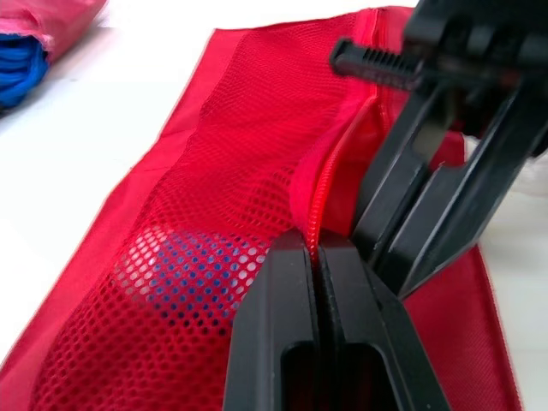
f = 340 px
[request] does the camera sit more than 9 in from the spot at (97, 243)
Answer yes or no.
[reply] No
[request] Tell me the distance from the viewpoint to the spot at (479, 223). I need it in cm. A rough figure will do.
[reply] I'd estimate 9 cm.
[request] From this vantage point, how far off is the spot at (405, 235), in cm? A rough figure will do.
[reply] I'd estimate 9 cm.
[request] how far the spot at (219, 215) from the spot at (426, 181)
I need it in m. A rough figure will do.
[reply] About 0.07 m apart.
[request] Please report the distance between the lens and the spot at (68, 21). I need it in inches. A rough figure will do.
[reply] About 13 in from the camera.
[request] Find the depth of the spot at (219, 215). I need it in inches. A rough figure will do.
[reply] 5 in from the camera.
